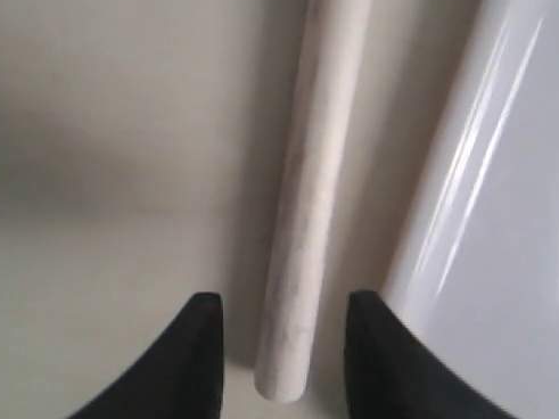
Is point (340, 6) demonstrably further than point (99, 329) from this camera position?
No

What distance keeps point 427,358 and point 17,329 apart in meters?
0.120

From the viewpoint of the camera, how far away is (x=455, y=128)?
14.6cm

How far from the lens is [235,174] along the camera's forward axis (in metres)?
0.152

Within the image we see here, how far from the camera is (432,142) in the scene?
151 mm

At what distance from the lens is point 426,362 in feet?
0.291

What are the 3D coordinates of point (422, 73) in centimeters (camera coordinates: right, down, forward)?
(3.8, -3.6, 14.7)

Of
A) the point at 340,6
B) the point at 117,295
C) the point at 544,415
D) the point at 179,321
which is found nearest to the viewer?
the point at 179,321

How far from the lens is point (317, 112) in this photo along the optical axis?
0.147 m

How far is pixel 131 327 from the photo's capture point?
163 millimetres

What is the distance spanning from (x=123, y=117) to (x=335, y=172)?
2.27 inches

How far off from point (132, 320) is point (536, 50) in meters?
0.133

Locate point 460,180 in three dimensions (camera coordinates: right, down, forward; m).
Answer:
(0.050, -0.008, 0.154)

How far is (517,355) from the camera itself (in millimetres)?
174

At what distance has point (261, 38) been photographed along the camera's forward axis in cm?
14.2

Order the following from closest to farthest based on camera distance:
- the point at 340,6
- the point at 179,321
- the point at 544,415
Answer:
the point at 179,321 < the point at 340,6 < the point at 544,415

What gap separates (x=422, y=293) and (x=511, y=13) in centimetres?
7.9

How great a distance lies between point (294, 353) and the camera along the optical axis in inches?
6.27

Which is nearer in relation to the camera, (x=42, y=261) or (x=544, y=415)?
(x=42, y=261)

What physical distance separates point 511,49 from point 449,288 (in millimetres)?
69

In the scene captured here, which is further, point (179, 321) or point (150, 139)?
point (150, 139)

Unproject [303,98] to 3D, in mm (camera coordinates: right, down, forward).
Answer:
(6, -29, 145)

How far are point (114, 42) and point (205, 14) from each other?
2.4 cm
